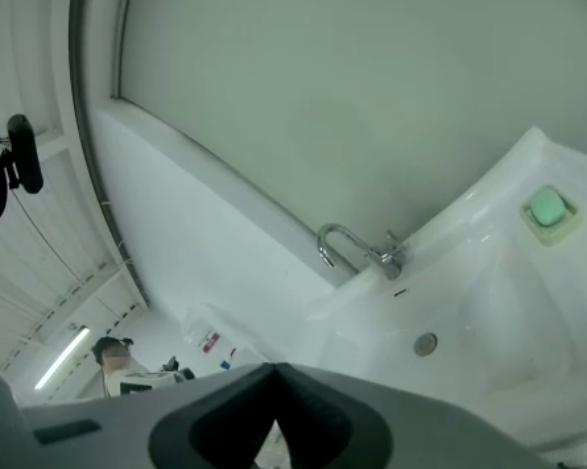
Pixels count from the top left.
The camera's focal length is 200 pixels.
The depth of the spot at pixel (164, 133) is 0.863 m.
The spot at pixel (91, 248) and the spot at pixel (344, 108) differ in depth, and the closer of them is the spot at pixel (344, 108).
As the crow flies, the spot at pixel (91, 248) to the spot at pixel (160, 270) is 1.113 m.
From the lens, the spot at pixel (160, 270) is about 1.815 m away.
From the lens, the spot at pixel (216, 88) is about 0.680 m away.
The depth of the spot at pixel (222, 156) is 0.855 m.
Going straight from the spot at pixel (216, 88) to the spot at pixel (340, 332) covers 1.041 m.
